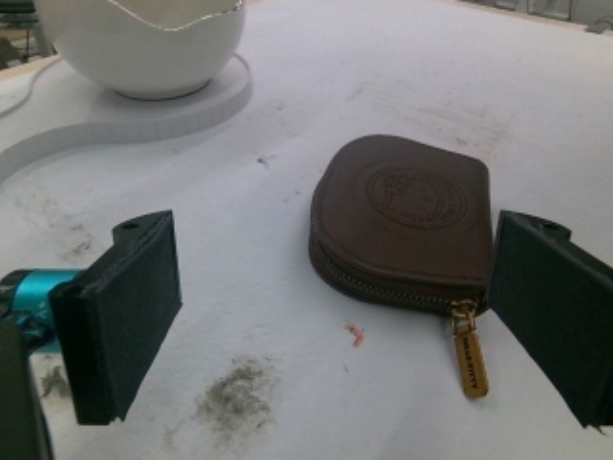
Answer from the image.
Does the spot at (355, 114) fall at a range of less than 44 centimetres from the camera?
yes
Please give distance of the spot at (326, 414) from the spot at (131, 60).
23.4 centimetres
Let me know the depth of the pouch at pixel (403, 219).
19.2 centimetres
